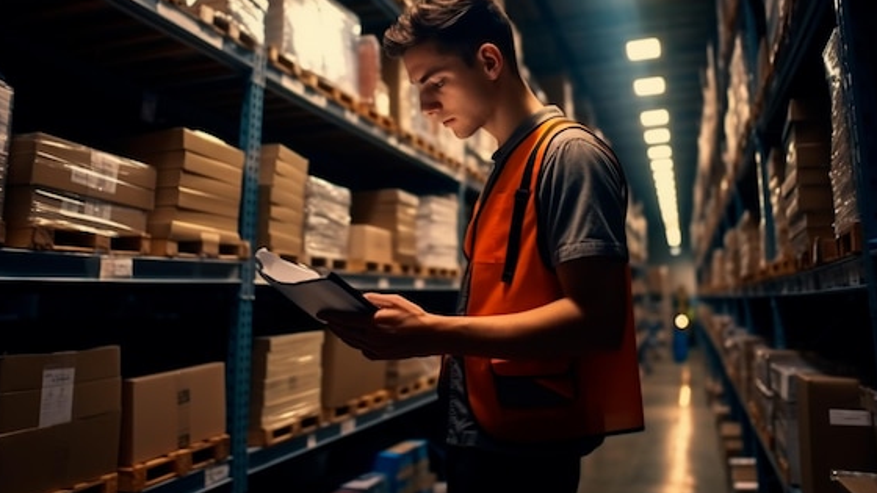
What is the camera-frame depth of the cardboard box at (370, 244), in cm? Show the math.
Opposite edges: (348, 244), (392, 244)
Actual size parallel to the image plane ≈ 27.1 cm
Size in pixels = 392 − 348 = 44 px
Focal length ≈ 680 px
Depth = focal length × actual size / size in pixels = 680 × 27.1 / 44 = 418.8 cm
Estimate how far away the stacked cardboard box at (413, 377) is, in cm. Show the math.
Opposite edges: (386, 376), (438, 376)
Actual size parallel to the image plane ≈ 35.8 cm
Size in pixels = 438 − 386 = 52 px
Depth = focal length × actual size / size in pixels = 680 × 35.8 / 52 = 468.2 cm
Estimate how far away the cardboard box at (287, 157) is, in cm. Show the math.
Opposite edges: (261, 148), (309, 164)
Actual size parallel to the image plane ≈ 24.9 cm
Size in pixels = √((309 − 261)² + (164 − 148)²) = 51 px
Depth = focal length × actual size / size in pixels = 680 × 24.9 / 51 = 332.0 cm
